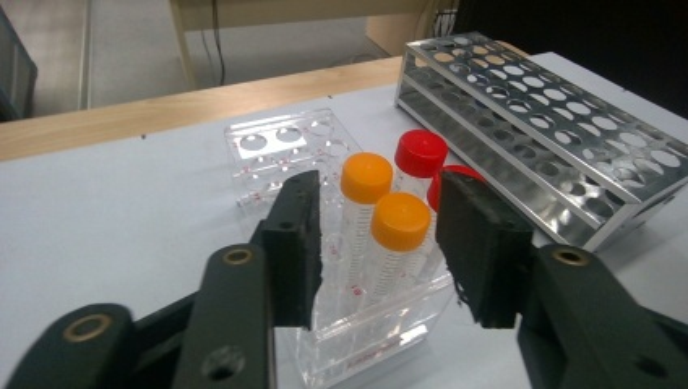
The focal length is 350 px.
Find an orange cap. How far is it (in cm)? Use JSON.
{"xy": [399, 222], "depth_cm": 12.3}
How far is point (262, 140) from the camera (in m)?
0.23
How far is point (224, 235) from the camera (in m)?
0.26
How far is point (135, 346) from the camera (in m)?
0.06
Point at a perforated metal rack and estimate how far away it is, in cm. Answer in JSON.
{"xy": [581, 164], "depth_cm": 23.6}
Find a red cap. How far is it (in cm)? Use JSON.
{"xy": [421, 149], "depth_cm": 14.3}
